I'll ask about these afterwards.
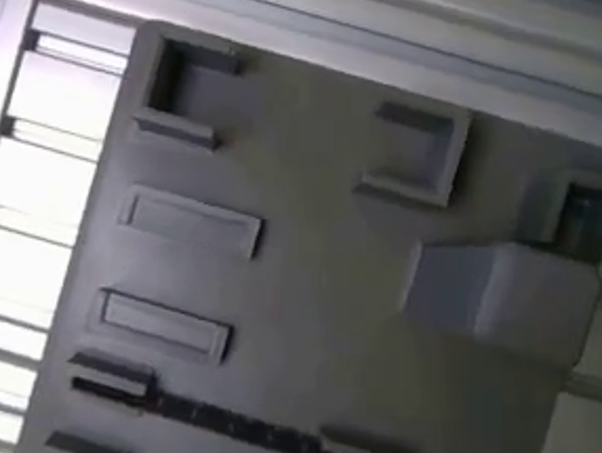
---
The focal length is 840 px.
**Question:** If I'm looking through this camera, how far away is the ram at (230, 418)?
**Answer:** 0.353 meters

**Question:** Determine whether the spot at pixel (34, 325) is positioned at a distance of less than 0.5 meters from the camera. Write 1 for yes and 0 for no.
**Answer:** 1

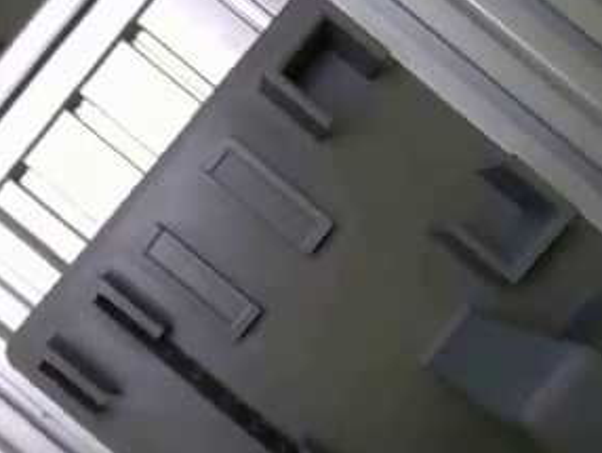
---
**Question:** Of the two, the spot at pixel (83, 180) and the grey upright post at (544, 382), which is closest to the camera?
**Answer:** The grey upright post at (544, 382)

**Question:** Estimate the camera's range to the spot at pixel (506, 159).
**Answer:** 0.331 meters

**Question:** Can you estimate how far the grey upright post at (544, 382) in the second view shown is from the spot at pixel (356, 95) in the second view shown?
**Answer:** 0.168 meters

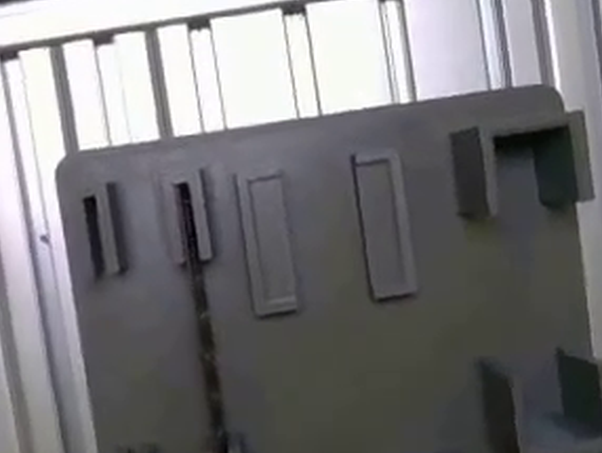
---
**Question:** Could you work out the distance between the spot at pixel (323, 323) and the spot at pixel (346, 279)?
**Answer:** 0.020 meters

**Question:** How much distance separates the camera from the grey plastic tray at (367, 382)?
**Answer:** 0.344 meters

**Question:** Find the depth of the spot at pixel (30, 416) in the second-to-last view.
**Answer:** 0.356 meters

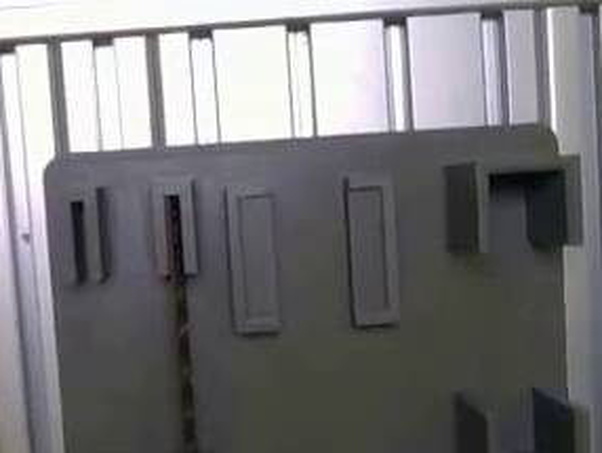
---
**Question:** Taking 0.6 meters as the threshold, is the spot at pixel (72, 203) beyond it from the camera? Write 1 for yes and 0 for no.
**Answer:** 0

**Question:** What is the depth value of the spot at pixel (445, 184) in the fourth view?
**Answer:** 0.342 meters

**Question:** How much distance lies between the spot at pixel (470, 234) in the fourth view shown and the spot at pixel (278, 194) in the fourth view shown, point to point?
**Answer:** 0.074 meters

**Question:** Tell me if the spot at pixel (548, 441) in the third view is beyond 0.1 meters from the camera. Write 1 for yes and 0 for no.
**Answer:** 1

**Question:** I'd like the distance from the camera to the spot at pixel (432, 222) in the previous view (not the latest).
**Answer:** 0.345 meters

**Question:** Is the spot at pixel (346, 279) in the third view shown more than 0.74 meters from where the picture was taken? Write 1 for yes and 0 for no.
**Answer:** 0

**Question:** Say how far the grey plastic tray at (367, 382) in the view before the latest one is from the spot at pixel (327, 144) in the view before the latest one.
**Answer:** 0.098 meters

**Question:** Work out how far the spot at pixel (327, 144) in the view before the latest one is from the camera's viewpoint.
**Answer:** 0.339 meters

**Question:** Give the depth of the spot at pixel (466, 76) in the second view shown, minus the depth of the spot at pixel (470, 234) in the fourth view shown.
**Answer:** 0.053 meters

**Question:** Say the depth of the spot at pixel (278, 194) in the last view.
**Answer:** 0.333 meters

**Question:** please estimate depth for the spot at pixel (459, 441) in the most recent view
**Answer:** 0.344 meters

